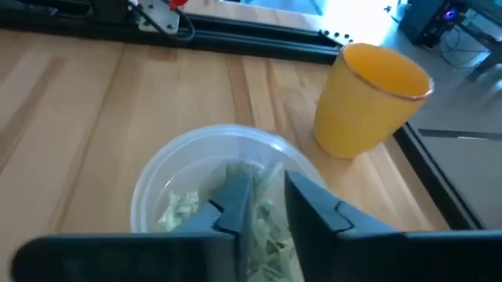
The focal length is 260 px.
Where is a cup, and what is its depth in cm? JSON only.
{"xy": [379, 88], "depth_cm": 20.2}
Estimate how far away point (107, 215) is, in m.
0.198
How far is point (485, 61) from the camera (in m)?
2.511
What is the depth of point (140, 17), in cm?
34.1
